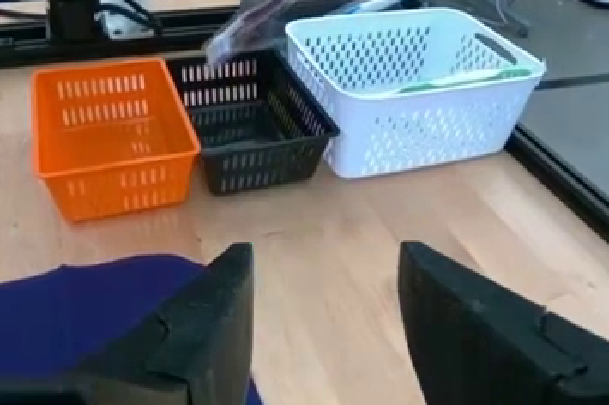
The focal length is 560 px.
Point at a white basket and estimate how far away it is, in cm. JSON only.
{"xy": [361, 55], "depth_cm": 55.1}
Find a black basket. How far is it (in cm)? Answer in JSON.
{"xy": [265, 129], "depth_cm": 52.5}
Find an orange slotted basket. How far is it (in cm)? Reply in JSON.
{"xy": [117, 141], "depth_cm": 49.1}
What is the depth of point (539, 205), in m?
0.451
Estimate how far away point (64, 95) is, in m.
0.483
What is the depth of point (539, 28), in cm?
296.5
